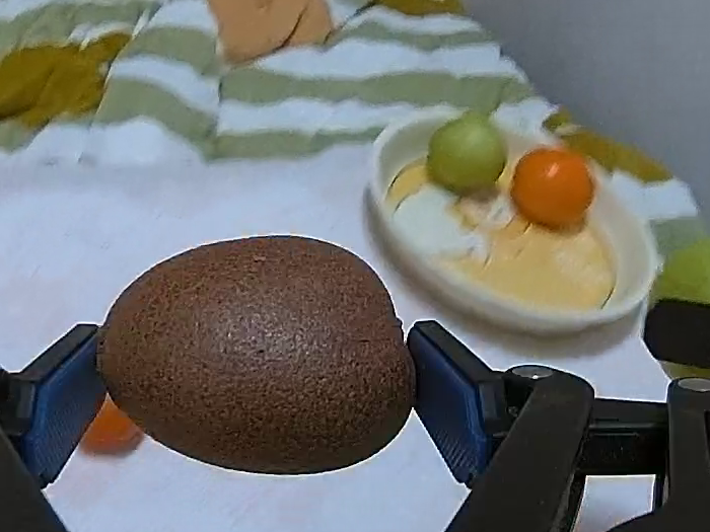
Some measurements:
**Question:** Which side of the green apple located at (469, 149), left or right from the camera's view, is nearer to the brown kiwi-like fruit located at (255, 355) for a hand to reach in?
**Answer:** Left.

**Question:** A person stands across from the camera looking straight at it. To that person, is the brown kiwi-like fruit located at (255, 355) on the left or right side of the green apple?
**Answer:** Right.

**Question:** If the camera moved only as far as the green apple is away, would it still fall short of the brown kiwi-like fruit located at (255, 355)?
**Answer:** No.

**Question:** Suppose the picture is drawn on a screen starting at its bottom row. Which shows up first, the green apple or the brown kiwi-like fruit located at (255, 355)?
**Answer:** The brown kiwi-like fruit.

